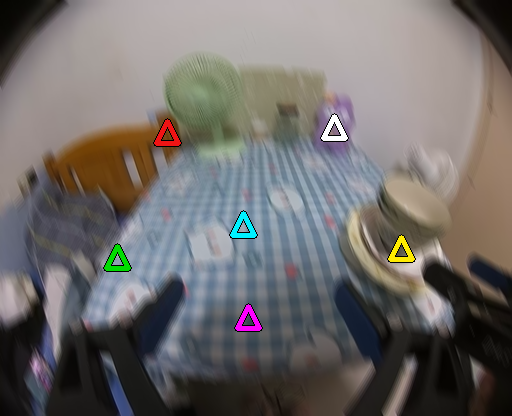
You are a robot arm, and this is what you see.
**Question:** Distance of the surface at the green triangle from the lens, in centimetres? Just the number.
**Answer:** 29.4

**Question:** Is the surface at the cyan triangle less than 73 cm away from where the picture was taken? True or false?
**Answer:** True

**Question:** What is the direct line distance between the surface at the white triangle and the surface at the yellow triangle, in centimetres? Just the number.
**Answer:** 51.2

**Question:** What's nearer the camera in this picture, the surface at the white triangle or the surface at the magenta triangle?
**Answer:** surface at the magenta triangle

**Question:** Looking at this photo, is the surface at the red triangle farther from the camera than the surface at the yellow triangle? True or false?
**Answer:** True

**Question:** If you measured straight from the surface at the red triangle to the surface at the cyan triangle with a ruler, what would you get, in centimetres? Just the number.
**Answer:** 54.6

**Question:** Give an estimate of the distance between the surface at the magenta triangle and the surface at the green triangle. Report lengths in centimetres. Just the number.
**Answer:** 26.2

